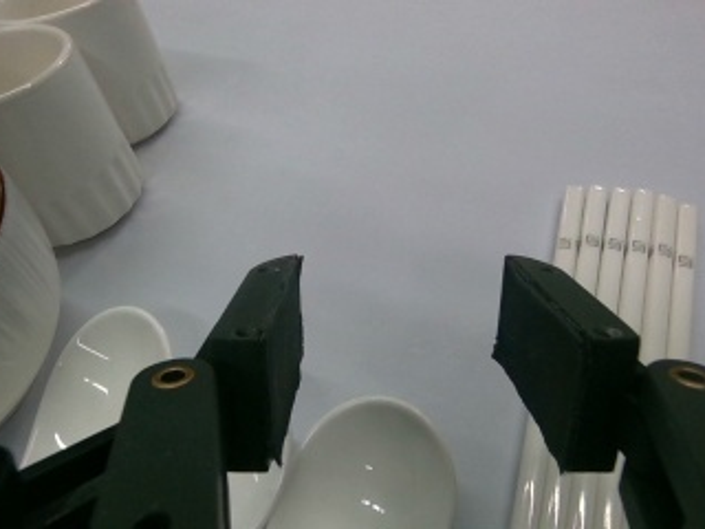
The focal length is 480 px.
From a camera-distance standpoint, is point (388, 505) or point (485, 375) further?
point (485, 375)

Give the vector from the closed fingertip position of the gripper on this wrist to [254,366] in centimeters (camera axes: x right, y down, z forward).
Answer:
(-2.6, 0.9, -4.0)

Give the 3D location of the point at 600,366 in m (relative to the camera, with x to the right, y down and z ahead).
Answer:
(0.036, 0.015, 0.068)

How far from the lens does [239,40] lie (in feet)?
1.019

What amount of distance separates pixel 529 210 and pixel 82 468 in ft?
0.573

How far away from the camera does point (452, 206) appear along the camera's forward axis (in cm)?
19.8

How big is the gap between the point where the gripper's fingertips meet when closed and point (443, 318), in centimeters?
5.9

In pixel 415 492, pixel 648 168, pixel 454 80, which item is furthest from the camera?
pixel 454 80

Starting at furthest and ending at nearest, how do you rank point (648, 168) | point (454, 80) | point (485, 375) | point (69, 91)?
point (454, 80) → point (648, 168) → point (69, 91) → point (485, 375)

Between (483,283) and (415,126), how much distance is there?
0.098 metres

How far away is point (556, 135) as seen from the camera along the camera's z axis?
0.219 m

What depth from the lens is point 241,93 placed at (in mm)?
270

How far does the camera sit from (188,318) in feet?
0.585

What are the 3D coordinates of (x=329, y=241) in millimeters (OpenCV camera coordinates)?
(-9, -9, 194)

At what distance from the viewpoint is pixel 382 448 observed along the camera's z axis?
0.411 feet

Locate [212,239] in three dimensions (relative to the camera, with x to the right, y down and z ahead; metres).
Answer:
(-0.059, -0.011, 0.202)

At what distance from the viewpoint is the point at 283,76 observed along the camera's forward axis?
0.907ft

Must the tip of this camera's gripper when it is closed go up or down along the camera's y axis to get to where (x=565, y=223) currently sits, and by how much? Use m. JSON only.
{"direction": "up", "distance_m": 0.022}

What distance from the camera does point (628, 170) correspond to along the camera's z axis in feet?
0.656

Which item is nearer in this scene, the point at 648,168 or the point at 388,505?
the point at 388,505

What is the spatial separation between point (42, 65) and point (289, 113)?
10.9cm

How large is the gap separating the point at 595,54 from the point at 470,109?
85 mm

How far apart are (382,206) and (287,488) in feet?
0.388

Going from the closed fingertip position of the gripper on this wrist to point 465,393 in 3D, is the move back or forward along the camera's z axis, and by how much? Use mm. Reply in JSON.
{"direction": "forward", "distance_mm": 37}

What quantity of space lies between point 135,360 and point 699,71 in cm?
28.8

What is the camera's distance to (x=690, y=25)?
0.264 m

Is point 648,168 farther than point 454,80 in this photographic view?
No
